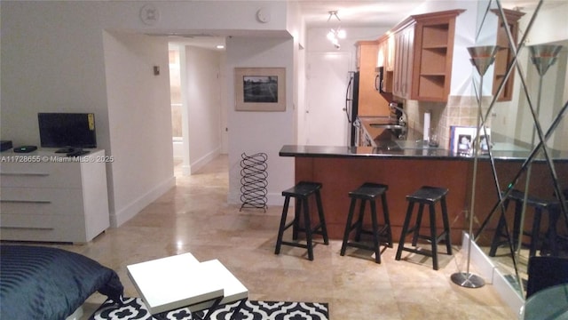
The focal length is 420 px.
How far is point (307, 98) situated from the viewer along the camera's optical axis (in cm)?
787

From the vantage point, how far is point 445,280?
321 cm

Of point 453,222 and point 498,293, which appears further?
point 453,222

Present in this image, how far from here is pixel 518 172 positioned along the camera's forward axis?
9.43 feet

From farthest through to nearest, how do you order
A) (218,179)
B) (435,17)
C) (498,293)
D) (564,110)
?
(218,179) > (435,17) > (498,293) > (564,110)

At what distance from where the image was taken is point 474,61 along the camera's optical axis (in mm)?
3111

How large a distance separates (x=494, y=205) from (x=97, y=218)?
3.53 metres

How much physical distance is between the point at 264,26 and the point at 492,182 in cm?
247

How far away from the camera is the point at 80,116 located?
3979 millimetres

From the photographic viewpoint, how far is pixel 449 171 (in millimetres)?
3770

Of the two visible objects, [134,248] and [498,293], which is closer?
[498,293]

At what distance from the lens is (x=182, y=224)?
446cm

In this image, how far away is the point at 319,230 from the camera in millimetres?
3986

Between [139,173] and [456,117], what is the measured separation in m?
3.50

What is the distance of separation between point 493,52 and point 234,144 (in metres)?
2.98

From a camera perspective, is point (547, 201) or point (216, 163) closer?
point (547, 201)

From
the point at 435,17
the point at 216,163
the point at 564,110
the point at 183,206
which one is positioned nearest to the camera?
the point at 564,110

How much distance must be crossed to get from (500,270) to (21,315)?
3.04 meters

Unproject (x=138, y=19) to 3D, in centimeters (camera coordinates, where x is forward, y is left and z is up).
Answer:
(402, 140, 135)

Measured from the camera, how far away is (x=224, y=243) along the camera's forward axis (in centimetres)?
395

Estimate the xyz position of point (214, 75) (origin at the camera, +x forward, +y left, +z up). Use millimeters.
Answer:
(7848, 1308, 1591)

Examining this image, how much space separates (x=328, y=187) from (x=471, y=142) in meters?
1.32

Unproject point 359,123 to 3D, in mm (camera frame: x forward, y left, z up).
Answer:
(6477, -1176, 571)
